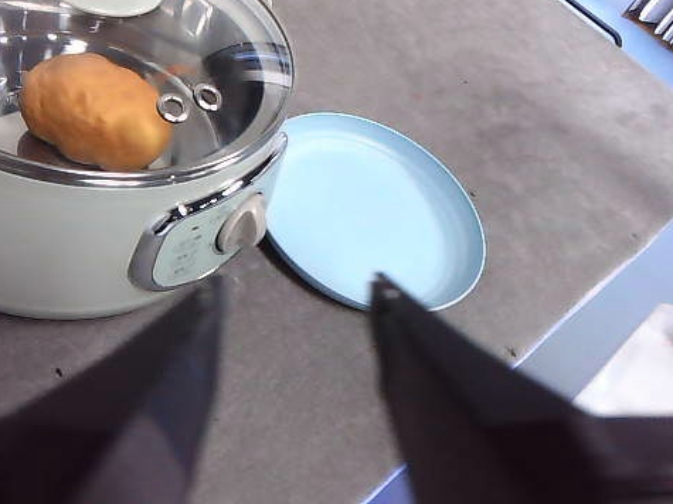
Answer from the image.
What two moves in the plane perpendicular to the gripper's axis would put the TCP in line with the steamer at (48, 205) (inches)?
It's 4.4 in left and 1.9 in down.
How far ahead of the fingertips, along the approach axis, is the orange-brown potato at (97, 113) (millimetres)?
230 mm in the pointing direction.
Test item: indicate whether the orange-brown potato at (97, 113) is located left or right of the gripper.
Left, as far as I can tell.
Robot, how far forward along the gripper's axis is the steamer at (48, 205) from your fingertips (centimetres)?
15.1 cm ahead.
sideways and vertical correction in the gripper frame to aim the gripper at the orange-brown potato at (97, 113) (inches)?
Move 4.4 in left and 1.1 in down.
